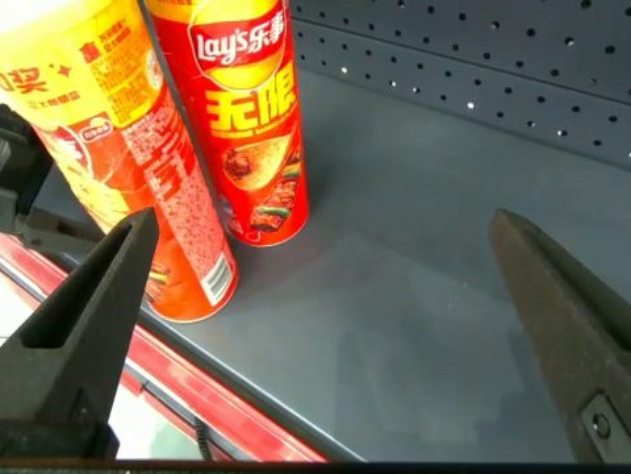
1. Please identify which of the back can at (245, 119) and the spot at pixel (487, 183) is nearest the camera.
The back can at (245, 119), I think.
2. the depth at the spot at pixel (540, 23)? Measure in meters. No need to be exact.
Roughly 0.31 meters from the viewpoint.
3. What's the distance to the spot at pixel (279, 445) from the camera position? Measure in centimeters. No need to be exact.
24 centimeters or so.
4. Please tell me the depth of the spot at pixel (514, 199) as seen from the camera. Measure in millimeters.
332 millimeters.
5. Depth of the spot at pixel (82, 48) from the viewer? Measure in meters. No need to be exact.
0.12 meters.
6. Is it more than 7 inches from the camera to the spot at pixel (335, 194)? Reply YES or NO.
YES.
